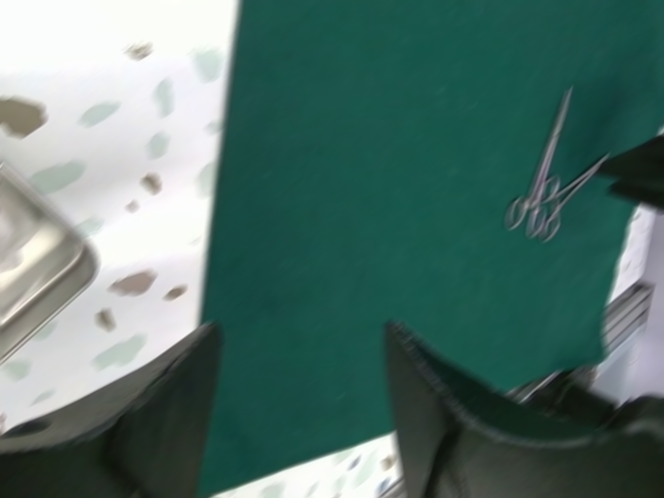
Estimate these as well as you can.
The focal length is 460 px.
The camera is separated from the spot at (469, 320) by 426 millimetres.
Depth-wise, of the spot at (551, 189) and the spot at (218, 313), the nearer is the spot at (218, 313).
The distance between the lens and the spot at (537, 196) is 441 millimetres.
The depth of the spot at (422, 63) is 303 millimetres.
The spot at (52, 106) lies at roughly 184 millimetres from the camera.
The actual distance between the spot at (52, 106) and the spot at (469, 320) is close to 366 millimetres.
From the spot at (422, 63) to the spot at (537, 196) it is 208 millimetres.
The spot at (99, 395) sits 87 millimetres from the camera.
